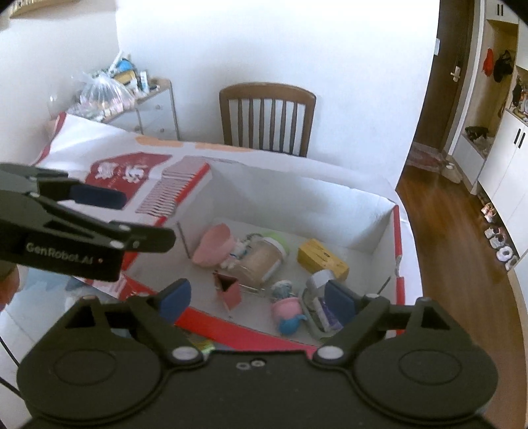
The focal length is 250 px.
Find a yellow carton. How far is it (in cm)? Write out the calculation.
Location: (314, 256)
Edge pixels: (300, 245), (343, 280)
Span in pixels = sqrt((343 - 300)^2 + (280 - 245)^2) = 55 px
True span ≈ 7.8 cm
Depth = focal length * true span / span in pixels = 250 * 7.8 / 55 = 35.5 cm
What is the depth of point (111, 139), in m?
0.684
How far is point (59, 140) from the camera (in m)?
0.676
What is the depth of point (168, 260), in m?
0.305
